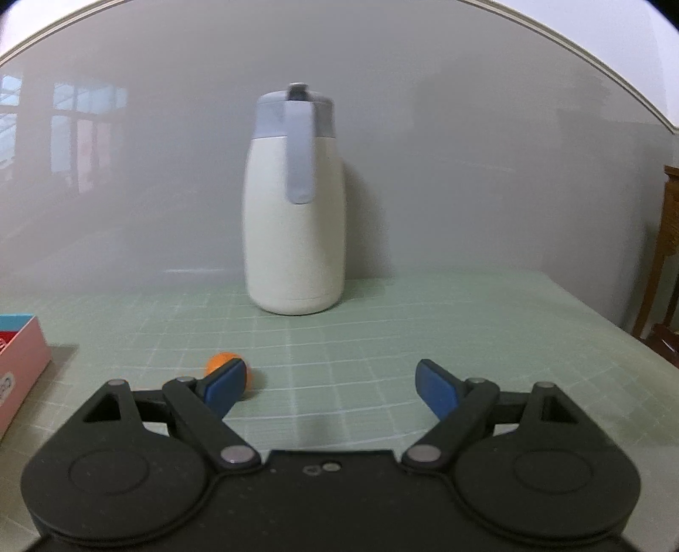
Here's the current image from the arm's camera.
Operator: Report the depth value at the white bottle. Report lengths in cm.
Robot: 27.5 cm
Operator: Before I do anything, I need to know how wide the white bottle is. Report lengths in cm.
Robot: 11.8 cm
